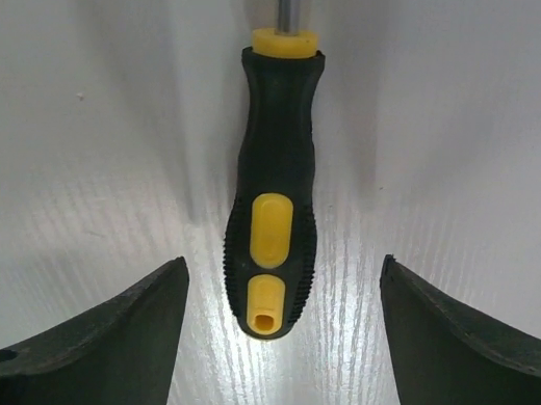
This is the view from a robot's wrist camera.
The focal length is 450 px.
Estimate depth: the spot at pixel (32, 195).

around 15.2 cm

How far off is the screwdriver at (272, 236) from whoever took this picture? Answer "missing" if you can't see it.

around 13.3 cm

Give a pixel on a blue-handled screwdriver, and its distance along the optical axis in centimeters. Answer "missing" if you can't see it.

missing

